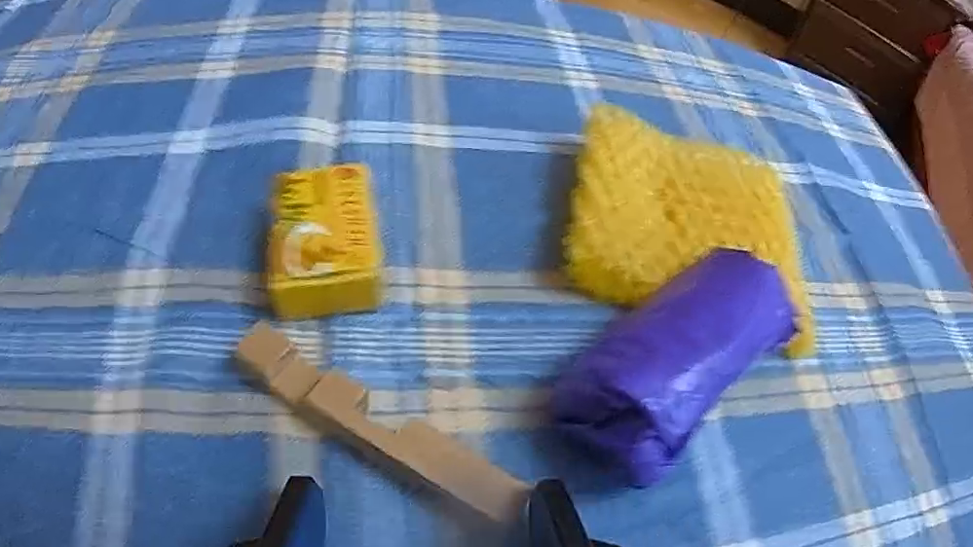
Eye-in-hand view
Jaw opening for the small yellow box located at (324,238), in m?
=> 0.028m
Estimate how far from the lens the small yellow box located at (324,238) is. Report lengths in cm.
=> 14.6cm
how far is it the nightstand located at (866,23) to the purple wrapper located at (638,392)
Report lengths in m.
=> 1.782m
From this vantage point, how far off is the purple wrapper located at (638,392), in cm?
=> 11.9cm
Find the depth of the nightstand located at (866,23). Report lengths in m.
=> 1.157m
